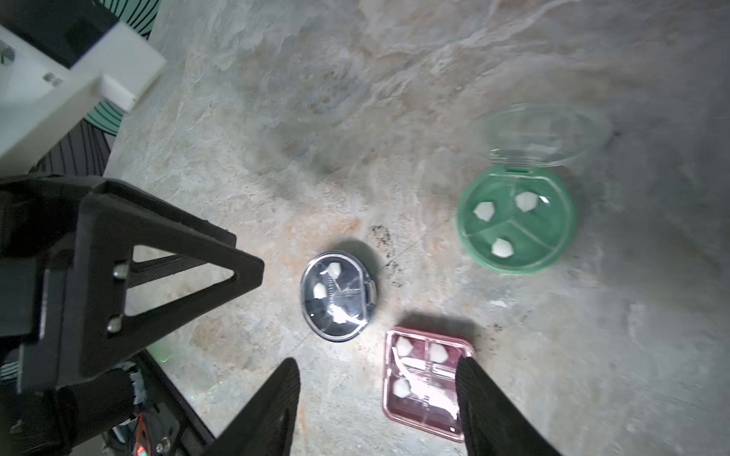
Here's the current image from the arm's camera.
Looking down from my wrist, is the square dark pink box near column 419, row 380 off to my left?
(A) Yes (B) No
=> B
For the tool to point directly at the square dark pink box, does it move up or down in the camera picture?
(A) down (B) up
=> A
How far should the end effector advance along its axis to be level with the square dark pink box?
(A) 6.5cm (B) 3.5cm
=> A
